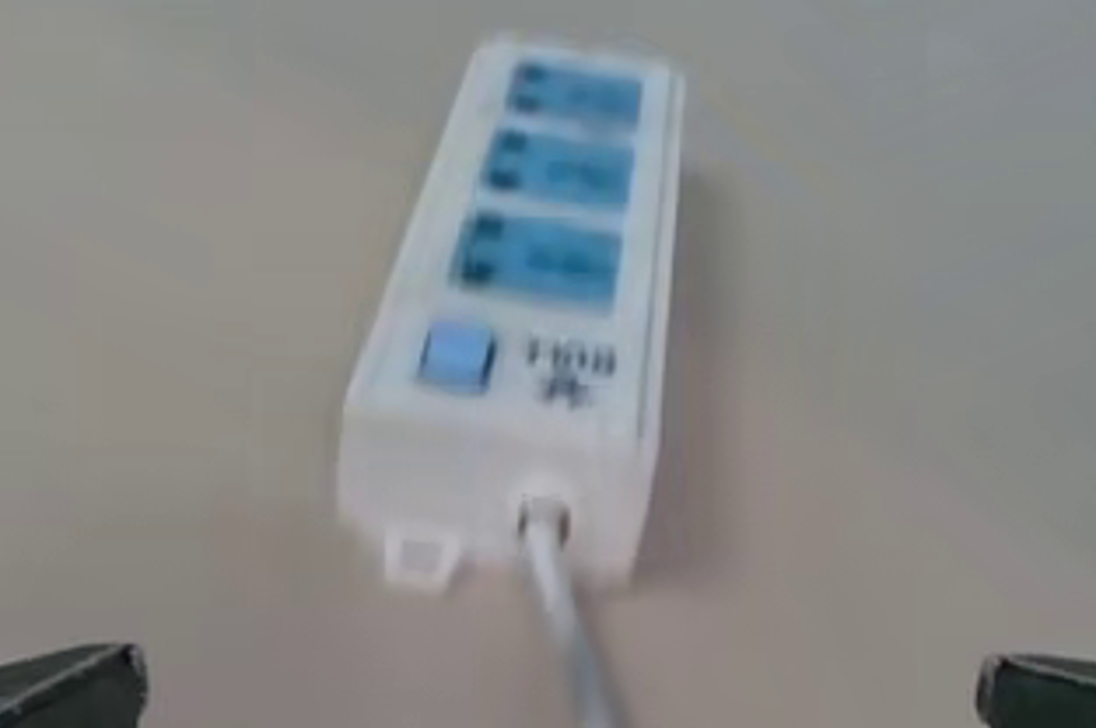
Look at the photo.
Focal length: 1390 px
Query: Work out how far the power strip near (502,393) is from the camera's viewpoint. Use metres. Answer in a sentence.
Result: Looking through the camera, the power strip near (502,393) is about 0.265 m away.
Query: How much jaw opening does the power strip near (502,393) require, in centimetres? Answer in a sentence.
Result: The real width of the power strip near (502,393) is roughly 5.7 cm.
